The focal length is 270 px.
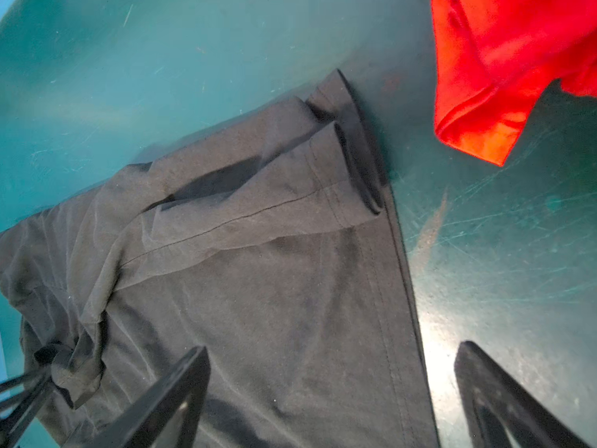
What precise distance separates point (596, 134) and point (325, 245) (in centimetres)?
16.0

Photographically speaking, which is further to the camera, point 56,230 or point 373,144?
point 56,230

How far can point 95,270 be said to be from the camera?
0.340 m

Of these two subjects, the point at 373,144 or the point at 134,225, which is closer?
the point at 373,144

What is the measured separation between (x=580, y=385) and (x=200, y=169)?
0.284m

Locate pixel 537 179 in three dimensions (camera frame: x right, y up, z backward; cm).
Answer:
(12.9, 2.3, -13.0)

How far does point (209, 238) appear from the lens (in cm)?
21.5

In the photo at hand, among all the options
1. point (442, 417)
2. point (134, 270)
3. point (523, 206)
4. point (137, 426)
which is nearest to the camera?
point (137, 426)

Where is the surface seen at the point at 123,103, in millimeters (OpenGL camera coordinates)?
(-191, 125, -304)

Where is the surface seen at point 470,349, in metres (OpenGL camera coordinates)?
(0.059, -0.040, -0.087)

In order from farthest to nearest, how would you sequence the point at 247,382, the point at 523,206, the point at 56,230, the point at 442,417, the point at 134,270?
the point at 56,230 → the point at 134,270 → the point at 247,382 → the point at 442,417 → the point at 523,206

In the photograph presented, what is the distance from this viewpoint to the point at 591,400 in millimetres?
130

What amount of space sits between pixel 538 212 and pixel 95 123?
437 mm

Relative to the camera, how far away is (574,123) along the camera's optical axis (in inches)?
4.74

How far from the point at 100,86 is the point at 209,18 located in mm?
179

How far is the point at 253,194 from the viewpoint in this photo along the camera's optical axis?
174 millimetres

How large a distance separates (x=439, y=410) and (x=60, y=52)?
54.6cm

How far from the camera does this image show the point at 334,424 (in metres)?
0.207

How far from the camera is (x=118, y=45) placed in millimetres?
299

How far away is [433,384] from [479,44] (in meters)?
0.181

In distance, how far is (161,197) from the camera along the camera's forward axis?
0.836ft

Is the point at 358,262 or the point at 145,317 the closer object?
the point at 358,262

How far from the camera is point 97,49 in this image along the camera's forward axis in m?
0.319
